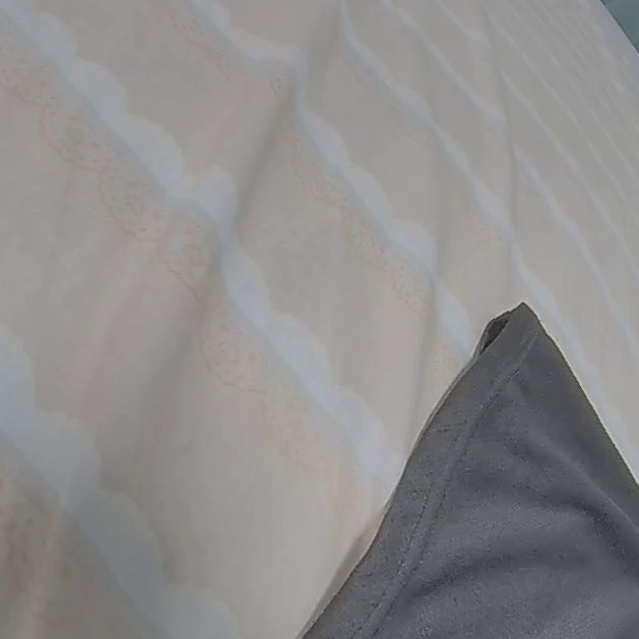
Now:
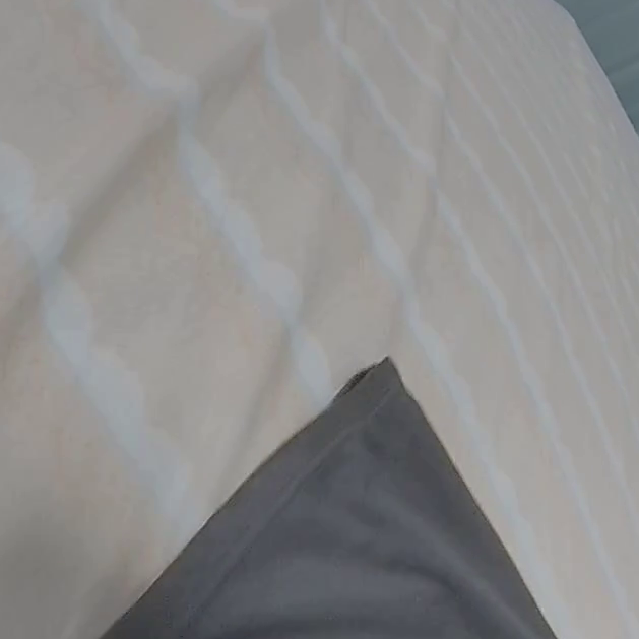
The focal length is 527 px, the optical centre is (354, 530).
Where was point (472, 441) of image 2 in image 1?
[586, 379]
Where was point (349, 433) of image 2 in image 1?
[506, 377]
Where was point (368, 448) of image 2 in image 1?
[521, 390]
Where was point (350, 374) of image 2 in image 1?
[486, 323]
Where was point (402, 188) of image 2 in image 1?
[485, 142]
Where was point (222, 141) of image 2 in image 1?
[333, 108]
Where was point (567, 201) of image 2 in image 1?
[610, 140]
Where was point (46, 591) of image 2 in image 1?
[277, 554]
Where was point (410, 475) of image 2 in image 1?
[555, 414]
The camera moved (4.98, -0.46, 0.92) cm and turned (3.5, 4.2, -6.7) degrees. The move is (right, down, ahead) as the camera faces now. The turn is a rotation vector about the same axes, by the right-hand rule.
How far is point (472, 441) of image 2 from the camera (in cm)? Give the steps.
Same point in image 1: (586, 379)
Lens distortion: too large to triangulate
Estimated depth ≈ 25.9 cm
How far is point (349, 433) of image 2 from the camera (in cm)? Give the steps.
Same point in image 1: (506, 377)
Lens distortion: too large to triangulate
Estimated depth ≈ 19.1 cm
